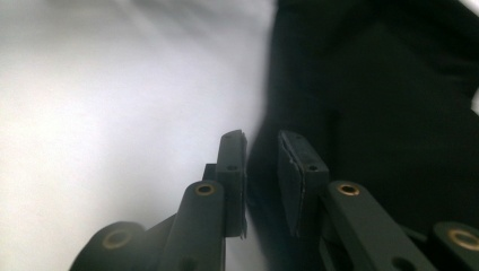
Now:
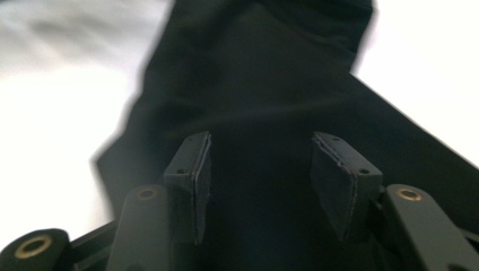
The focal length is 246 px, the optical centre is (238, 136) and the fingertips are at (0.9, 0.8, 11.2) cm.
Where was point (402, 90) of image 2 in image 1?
out of view
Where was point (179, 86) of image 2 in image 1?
[300, 95]
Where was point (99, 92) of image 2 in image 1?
[209, 86]
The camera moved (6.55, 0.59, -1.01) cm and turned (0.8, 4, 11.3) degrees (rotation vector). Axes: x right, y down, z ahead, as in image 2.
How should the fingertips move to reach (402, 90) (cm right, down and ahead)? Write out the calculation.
Match in image 1: out of view, so can't triangulate
Estimated depth ≈ 17.8 cm
Right of the camera = (x - centre x) × depth / focal length = (402 - 238) × 17.8 / 246 = 11.9 cm
Down from the camera = (y - centre y) × depth / focal length = (90 - 136) × 17.8 / 246 = -3.3 cm
From the fingertips = (right, down, depth) - fingertips = (11.9, -3.3, 17.8) - (0.9, 0.8, 11.2) = (11.0, -4.1, 6.6) cm
Is that point where the fingertips would close? no
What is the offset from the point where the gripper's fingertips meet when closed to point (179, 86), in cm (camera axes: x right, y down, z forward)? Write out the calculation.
Match in image 1: (300, 95)
Lens distortion: small
Corrected for the turn = (300, 95) rotated by (-0.8, -4, -11.3) degrees = (273, 90)
Shift in x = 273 - 179 = 94 px
Pixels from centre = 273 - 238 = 35 px
Depth = (focal length × move right - pixels from centre × move ahead) / shift = (246 × 6.55 - 35 × (-1.01)) / 94 = (1611.3 - (-35.35)) / 94 = 1646.65 / 94 = 17.5 cm
Right of the camera = (x - centre x) × depth / focal length = (179 - 238) × 17.5 / 246 = -4.2 cm
Down from the camera = (y - centre y) × depth / focal length = (86 - 136) × 17.5 / 246 = -3.6 cm
From the fingertips = (right, down, depth) - fingertips = (-4.2, -3.6, 17.5) - (0.9, 0.8, 11.2) = (-5.1, -4.4, 6.3) cm
Is that point where the fingertips would close? no
